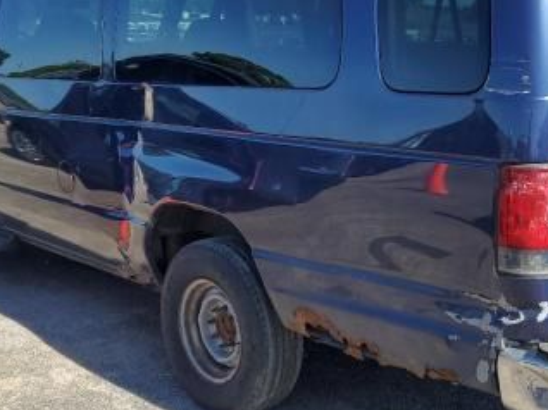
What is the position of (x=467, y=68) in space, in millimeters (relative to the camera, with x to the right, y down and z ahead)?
(631, -446, 2704)

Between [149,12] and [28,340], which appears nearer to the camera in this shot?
[149,12]

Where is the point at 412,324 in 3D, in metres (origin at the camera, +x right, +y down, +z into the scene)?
(0.49, 0.42, 2.93)

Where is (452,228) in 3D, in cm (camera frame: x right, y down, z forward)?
(59, 8, 274)

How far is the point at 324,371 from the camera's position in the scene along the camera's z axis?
4.36 metres

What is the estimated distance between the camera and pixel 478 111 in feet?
8.70

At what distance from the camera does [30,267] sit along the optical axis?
6.38 meters

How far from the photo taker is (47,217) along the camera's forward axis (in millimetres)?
4974

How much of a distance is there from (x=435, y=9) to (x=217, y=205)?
130 cm

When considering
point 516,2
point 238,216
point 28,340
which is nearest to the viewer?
point 516,2

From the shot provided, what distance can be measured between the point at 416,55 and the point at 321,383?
1.97 m

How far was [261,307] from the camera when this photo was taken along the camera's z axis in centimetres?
355

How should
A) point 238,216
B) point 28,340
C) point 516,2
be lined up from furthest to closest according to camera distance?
point 28,340 > point 238,216 > point 516,2

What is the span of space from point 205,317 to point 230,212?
645 mm

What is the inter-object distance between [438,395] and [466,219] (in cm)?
162

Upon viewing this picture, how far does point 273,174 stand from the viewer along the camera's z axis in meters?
3.34

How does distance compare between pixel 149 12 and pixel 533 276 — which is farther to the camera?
pixel 149 12

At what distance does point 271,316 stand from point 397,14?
53.8 inches

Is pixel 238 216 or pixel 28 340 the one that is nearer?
pixel 238 216

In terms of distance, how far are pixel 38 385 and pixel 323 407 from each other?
1436 millimetres

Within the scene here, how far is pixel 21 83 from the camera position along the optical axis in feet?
16.4

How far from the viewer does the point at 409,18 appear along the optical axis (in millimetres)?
2907

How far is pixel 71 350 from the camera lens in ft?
15.5
